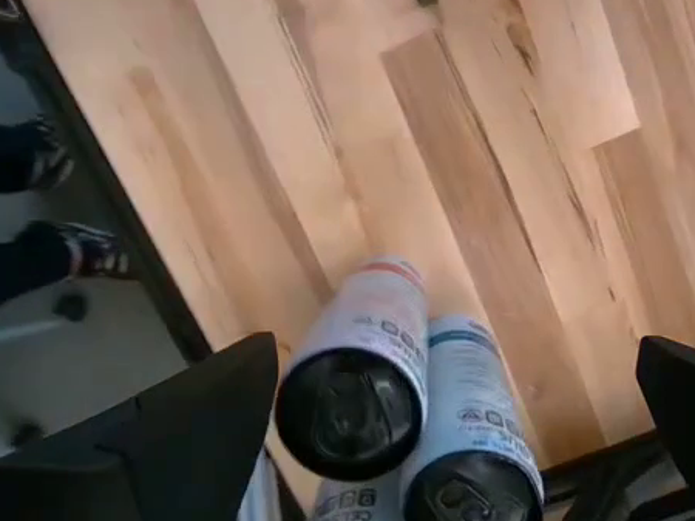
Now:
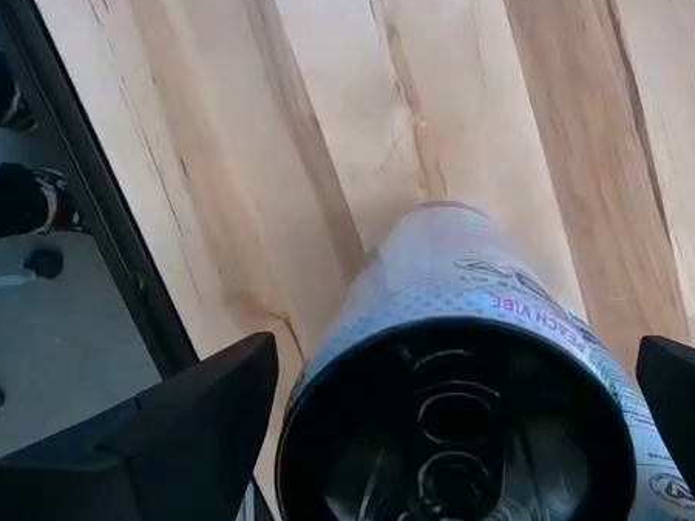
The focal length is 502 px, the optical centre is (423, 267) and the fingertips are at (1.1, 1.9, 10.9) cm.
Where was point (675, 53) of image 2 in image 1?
[527, 153]
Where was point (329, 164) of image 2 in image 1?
[307, 244]
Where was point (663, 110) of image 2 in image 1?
[524, 190]
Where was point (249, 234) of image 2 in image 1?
[257, 293]
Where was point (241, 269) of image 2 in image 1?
[253, 316]
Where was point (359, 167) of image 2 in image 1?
[326, 242]
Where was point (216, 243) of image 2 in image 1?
[235, 299]
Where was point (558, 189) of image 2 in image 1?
[461, 245]
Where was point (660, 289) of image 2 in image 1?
[540, 305]
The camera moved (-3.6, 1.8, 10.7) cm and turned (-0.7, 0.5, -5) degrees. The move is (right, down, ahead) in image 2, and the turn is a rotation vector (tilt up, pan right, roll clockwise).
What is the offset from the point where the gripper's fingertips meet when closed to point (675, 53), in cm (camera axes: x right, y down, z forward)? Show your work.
Same point in image 1: (527, 153)
Lens distortion: small
Corrected for the turn = (527, 153) rotated by (0.7, -0.5, 5) degrees = (533, 156)
Shift in x = 533 − 675 = -142 px
Pixels from centre = 533 − 423 = 110 px
Depth = (focal length × move right − pixels from centre × move ahead) / shift = (502 × (-3.6) − 110 × 10.7) / (-142) = (-1807.2 − 1177) / (-142) = -2984.2 / (-142) = 21.0 cm
Right of the camera ≈ 10.6 cm
Down from the camera ≈ -9.1 cm
Offset = (right, down, depth) − fingertips = (10.6, -9.1, 21.0) − (1.1, 1.9, 10.9) = (9.5, -11.0, 10.1) cm
If I closed now, would that point be between the fingertips? no
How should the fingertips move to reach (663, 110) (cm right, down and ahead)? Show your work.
Same point in image 1: (524, 190)
Lens distortion: small
Corrected for the turn = (524, 190) rotated by (0.7, -0.5, 5) degrees = (526, 193)
Shift in x = 526 − 663 = -137 px
Pixels from centre = 526 − 423 = 103 px
Depth = (focal length × move right − pixels from centre × move ahead) / shift = (502 × (-3.6) − 103 × 10.7) / (-137) = (-1807.2 − 1102.1) / (-137) = -2909.3 / (-137) = 21.2 cm
Right of the camera = (x − centre x) × depth / focal length = (663 − 423) × 21.2 / 502 = 10.1 cm
Down from the camera = (y − centre y) × depth / focal length = (110 − 267) × 21.2 / 502 = -6.6 cm
Offset = (right, down, depth) − fingertips = (10.1, -6.6, 21.2) − (1.1, 1.9, 10.9) = (9.0, -8.5, 10.3) cm
If I closed now, would that point be between the fingertips? no
